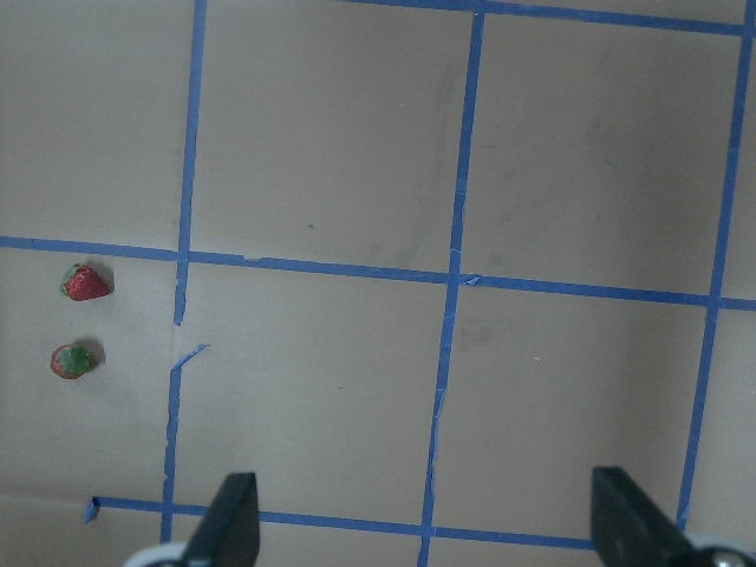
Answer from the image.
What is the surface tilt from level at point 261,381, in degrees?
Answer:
0
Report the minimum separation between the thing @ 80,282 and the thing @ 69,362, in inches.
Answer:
1.6
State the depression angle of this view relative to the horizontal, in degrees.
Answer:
85
